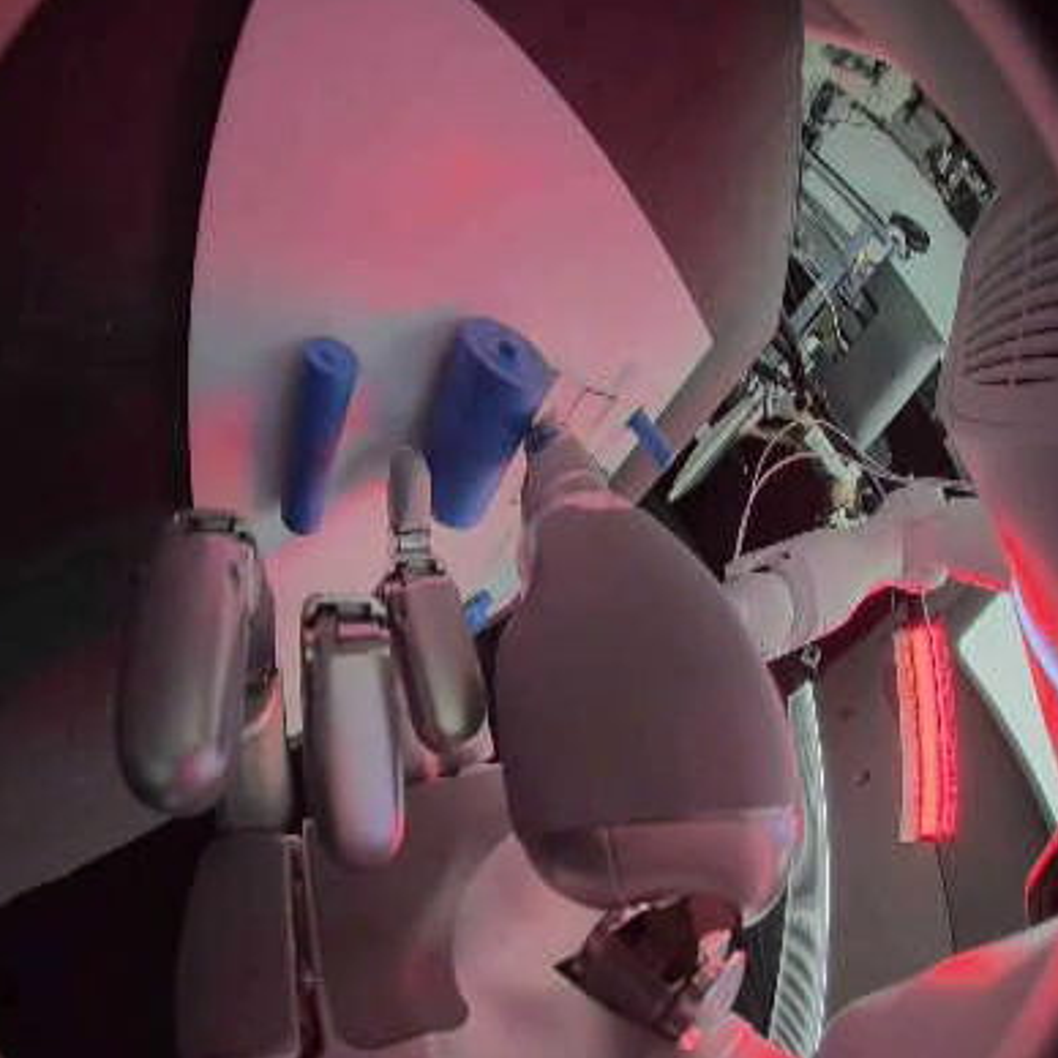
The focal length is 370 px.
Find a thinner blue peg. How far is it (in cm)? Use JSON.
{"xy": [317, 432], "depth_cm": 8.5}
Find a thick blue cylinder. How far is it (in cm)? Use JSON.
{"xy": [484, 421], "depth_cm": 11.5}
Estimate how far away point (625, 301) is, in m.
0.162
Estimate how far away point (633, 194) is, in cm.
11.0
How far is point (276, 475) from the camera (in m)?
0.103
